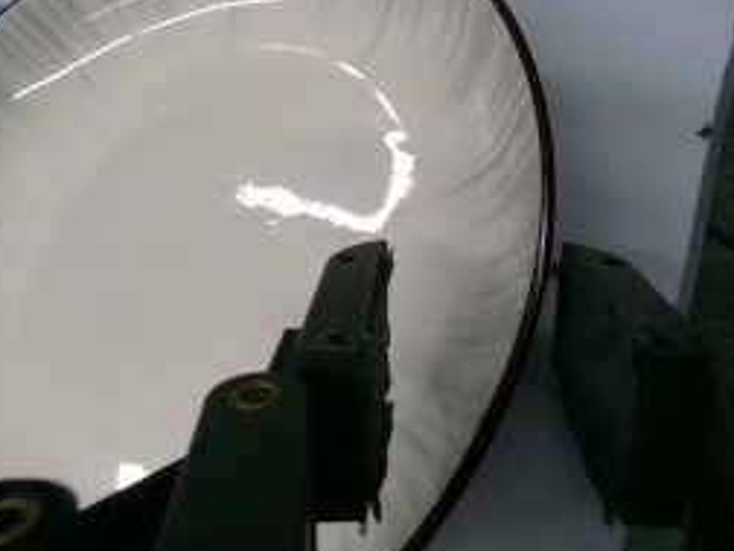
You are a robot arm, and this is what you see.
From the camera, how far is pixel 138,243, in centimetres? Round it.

about 17 cm

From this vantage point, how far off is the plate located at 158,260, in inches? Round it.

about 6 in

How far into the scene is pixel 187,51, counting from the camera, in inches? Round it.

about 7 in

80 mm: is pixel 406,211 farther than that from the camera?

yes

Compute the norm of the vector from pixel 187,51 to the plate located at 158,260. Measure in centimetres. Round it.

about 6 cm

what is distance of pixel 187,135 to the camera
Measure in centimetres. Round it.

about 17 cm

